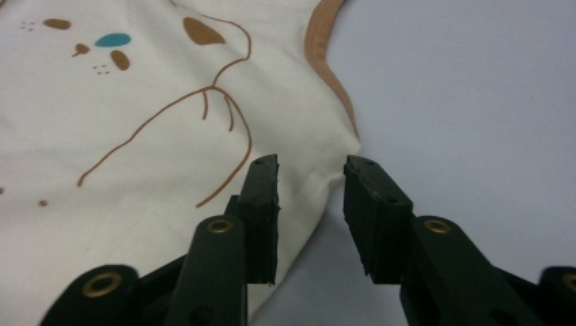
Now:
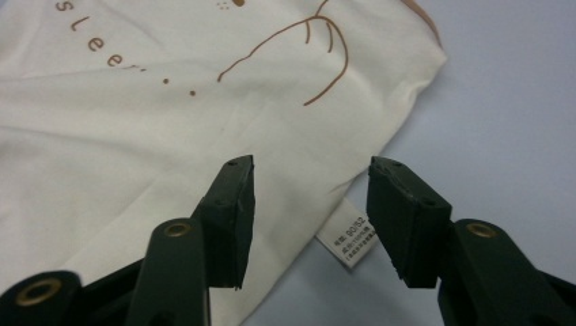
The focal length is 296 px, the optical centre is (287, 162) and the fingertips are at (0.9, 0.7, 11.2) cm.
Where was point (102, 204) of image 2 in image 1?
out of view
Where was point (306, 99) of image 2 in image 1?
[199, 199]
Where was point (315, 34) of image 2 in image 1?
[214, 107]
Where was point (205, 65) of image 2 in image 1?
[69, 158]
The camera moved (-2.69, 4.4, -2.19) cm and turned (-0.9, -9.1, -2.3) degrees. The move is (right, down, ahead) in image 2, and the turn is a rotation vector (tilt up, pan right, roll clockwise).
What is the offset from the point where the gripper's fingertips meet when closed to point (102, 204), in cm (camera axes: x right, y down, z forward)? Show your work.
Match in image 1: out of view, so can't triangulate
Depth by eye ≈ 12.9 cm
Right of the camera = (x − centre x) × depth ÷ focal length = (102 − 287) × 12.9 ÷ 296 = -8.1 cm
Down from the camera = (y − centre y) × depth ÷ focal length = (204 − 162) × 12.9 ÷ 296 = 1.8 cm
From the fingertips = (right, down, depth) − fingertips = (-8.1, 1.8, 12.9) − (0.9, 0.7, 11.2) = (-9.0, 1.1, 1.7) cm
Is that point where the fingertips would close? no
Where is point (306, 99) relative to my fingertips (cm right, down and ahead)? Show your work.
Match in image 1: (199, 199)
Lens distortion: small
With the camera's turn undone = (199, 199) rotated by (0.9, 9.1, 2.3) degrees = (247, 191)
Shift in y = 191 − 99 = 92 px
Pixels from centre = 191 − 162 = 29 px
Depth = (focal length × move down − pixels from centre × move ahead) ÷ shift = (296 × 4.4 − 29 × (-2.19)) ÷ 92 = (1302.4 − (-63.51)) ÷ 92 = 1365.91 ÷ 92 = 14.8 cm
Right of the camera = (x − centre x) × depth ÷ focal length = (306 − 287) × 14.8 ÷ 296 = 0.9 cm
Down from the camera = (y − centre y) × depth ÷ focal length = (99 − 162) × 14.8 ÷ 296 = -3.2 cm
From the fingertips = (right, down, depth) − fingertips = (0.9, -3.2, 14.8) − (0.9, 0.7, 11.2) = (0.0, -3.9, 3.6) cm
Is that point where the fingertips would close? no
